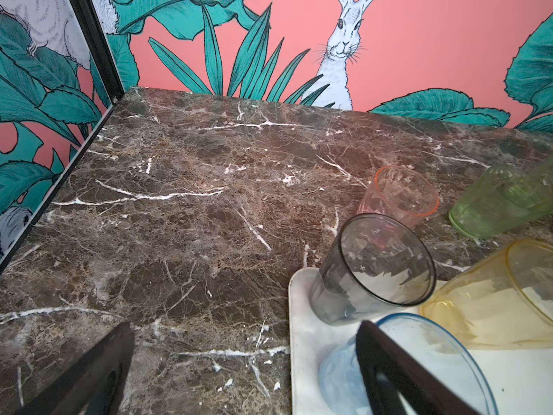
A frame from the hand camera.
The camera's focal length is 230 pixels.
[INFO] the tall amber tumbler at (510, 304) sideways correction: 240 mm to the right
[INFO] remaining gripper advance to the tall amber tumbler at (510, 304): 82 mm
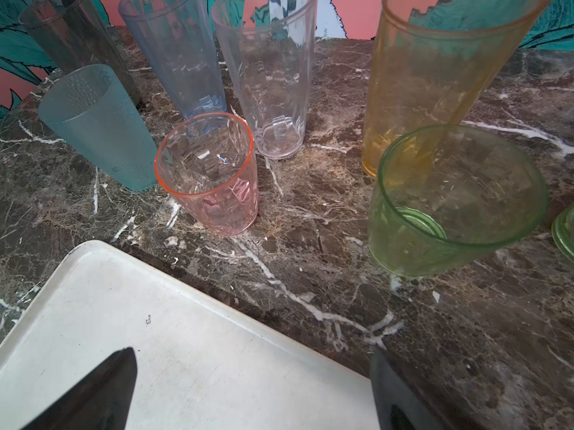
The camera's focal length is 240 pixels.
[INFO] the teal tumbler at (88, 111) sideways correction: 140 mm to the left
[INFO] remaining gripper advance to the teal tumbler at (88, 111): 173 mm
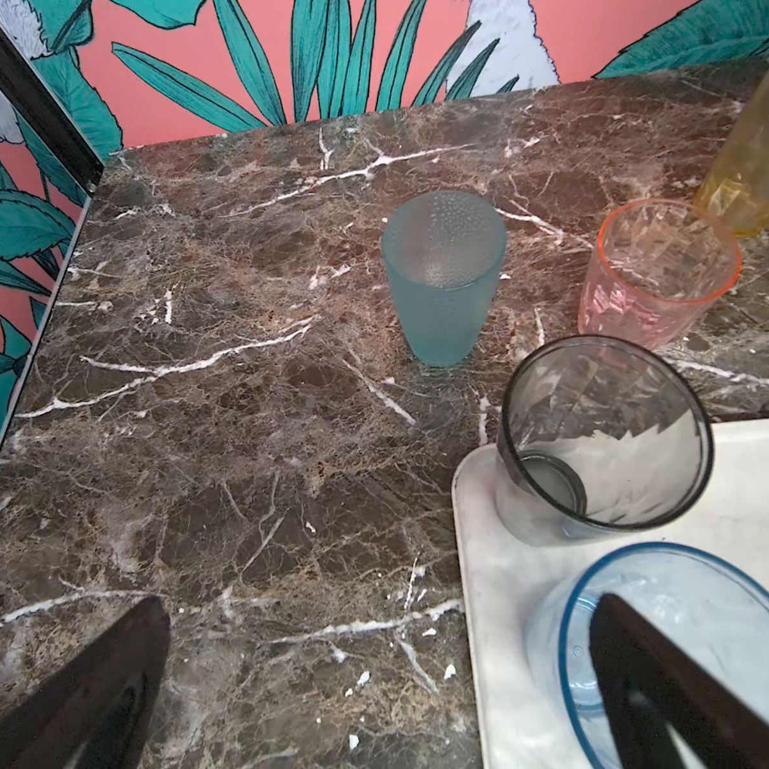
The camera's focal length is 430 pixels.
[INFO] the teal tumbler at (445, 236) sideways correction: 49 mm to the right
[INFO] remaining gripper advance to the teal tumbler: 225 mm
